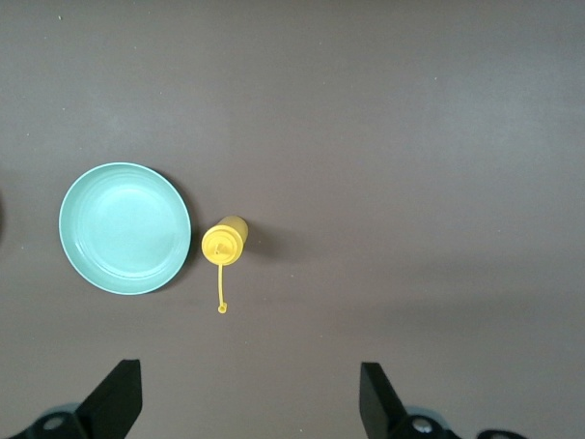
the yellow squeeze bottle located at (223,242) gripper-relative location = left by 49 mm, up by 20 mm, forward by 263 mm
